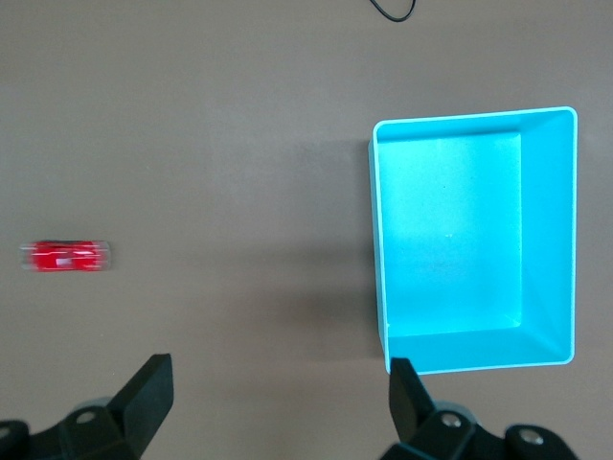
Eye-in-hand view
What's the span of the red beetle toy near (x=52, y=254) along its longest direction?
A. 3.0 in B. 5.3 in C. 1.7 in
B. 5.3 in
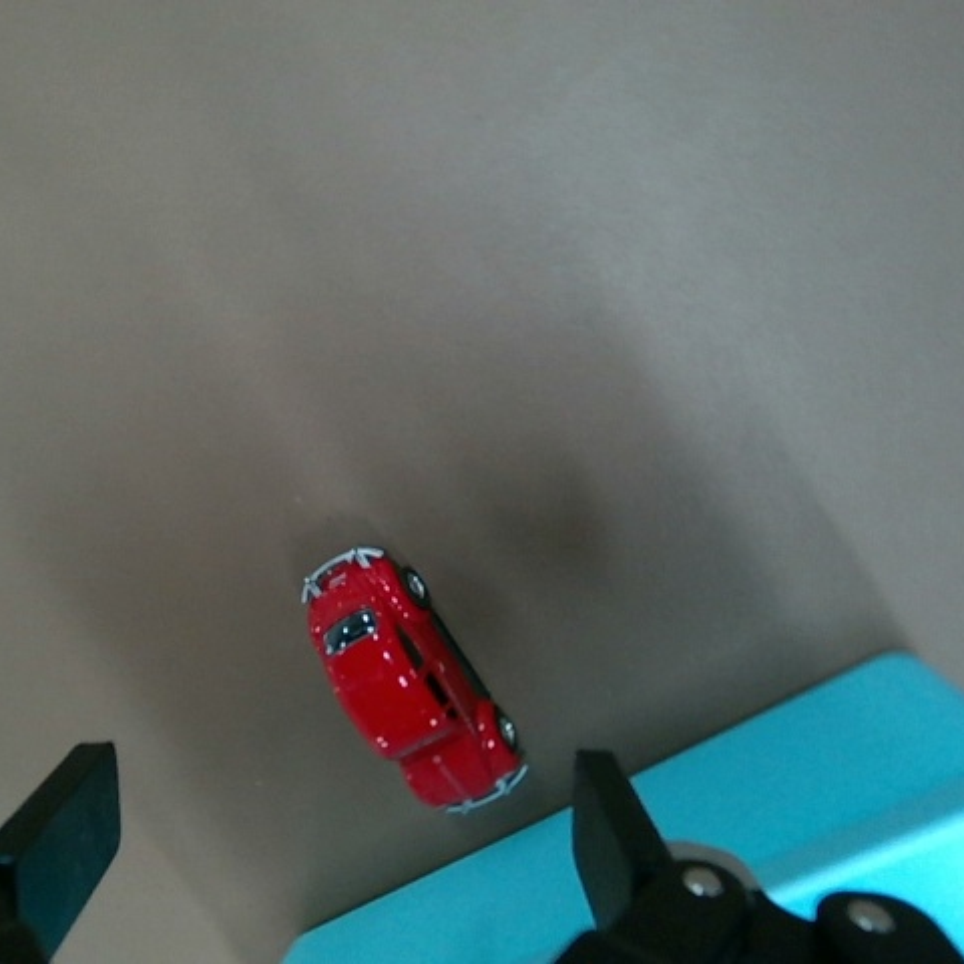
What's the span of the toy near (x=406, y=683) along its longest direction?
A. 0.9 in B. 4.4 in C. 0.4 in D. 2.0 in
B. 4.4 in
